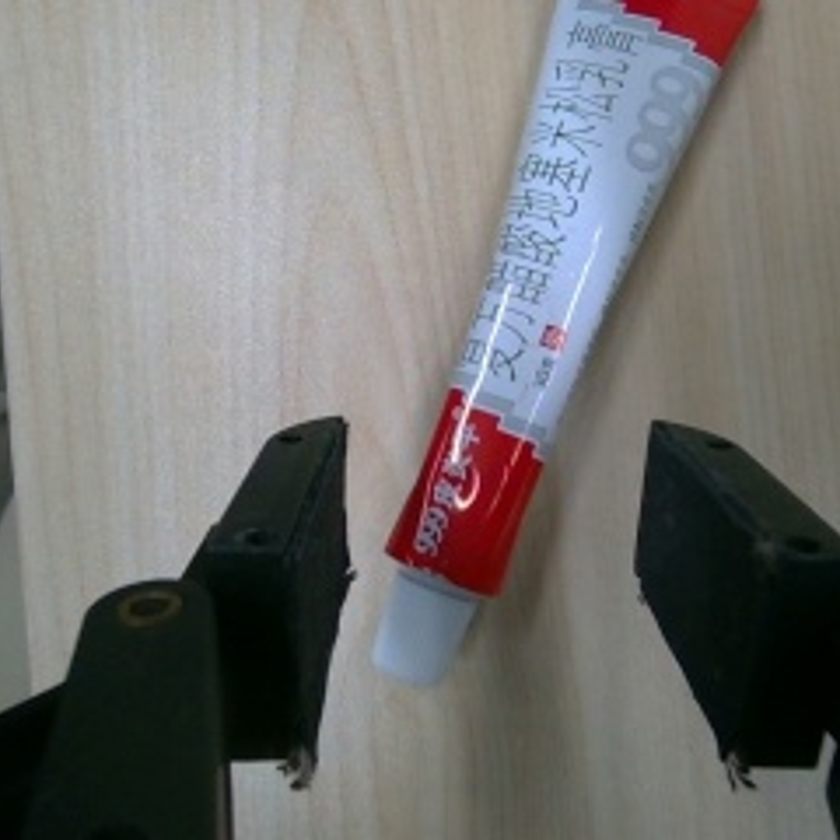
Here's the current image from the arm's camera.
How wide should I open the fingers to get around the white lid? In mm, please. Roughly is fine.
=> 13 mm.
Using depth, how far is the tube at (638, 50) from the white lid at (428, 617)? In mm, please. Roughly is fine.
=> 100 mm.
